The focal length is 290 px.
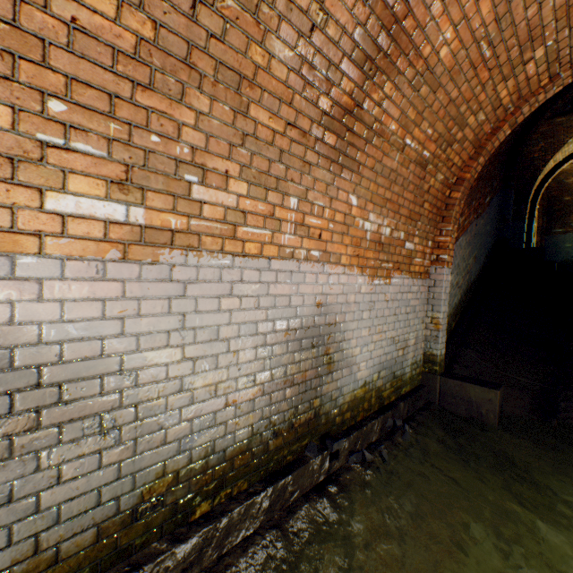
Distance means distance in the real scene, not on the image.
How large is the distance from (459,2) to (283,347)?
116 inches

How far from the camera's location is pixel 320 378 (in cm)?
258

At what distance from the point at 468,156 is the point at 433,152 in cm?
93

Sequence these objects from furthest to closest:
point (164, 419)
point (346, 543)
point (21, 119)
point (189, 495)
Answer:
point (346, 543) > point (189, 495) > point (164, 419) > point (21, 119)

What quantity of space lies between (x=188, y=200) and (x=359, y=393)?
2.57 meters

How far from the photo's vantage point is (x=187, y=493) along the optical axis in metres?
1.73

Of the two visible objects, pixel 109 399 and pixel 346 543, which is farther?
pixel 346 543

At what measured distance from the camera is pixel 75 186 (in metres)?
1.24

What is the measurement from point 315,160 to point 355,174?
556 mm

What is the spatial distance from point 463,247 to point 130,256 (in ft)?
19.0

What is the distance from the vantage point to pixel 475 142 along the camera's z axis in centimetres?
373

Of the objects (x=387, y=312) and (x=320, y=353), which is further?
(x=387, y=312)

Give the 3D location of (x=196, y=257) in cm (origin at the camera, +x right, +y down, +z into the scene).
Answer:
(-52, -17, 166)

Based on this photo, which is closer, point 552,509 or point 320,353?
point 320,353

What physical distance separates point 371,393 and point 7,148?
3435mm

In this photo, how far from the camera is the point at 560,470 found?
3.36 meters

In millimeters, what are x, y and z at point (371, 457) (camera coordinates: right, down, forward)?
(827, 1666, 2799)

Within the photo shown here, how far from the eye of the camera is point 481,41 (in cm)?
255

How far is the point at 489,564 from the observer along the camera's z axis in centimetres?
215

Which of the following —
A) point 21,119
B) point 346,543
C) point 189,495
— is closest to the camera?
point 21,119

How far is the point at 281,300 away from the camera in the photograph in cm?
217

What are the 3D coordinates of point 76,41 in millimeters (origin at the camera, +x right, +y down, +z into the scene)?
(-851, -992, 1161)

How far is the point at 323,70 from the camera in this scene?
196 centimetres
